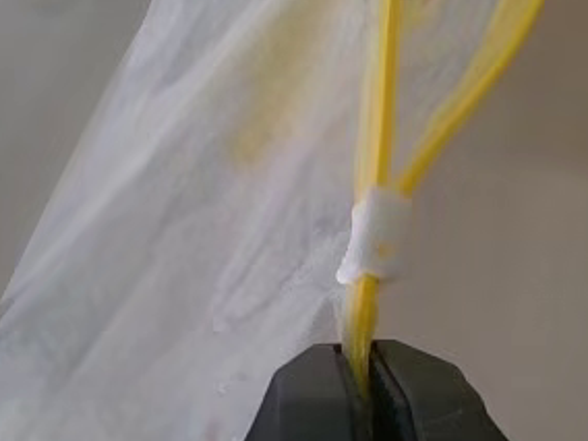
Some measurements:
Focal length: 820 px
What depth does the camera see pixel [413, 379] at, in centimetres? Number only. 8.3
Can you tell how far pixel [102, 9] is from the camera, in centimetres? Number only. 48.2
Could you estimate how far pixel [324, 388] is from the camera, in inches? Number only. 3.2
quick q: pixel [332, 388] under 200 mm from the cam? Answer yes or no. Yes.
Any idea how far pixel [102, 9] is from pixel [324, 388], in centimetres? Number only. 43.9
